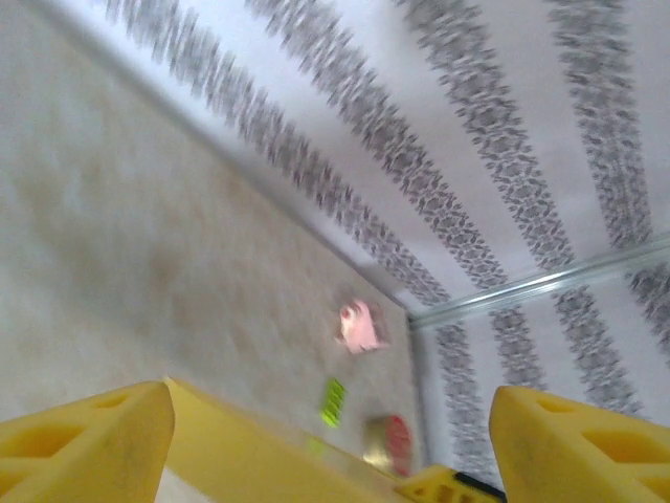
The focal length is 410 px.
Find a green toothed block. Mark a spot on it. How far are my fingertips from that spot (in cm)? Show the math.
Where the fingertips would meet: pixel (331, 405), depth ≈ 9.4 cm
Green toothed block: pixel (333, 397), depth ≈ 60.4 cm
Ahead = object depth − fingertip depth = 60.4 − 9.4 = 51.0 cm
Right of the fingertips ≈ 0.7 cm
Down from the fingertips ≈ 17.5 cm
Straight-line distance = √(ahead² + right² + down²) = √(51.0² + 0.7² + 17.5²) = 53.9 cm
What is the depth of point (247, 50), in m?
0.49
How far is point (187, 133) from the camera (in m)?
0.55
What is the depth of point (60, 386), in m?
0.32
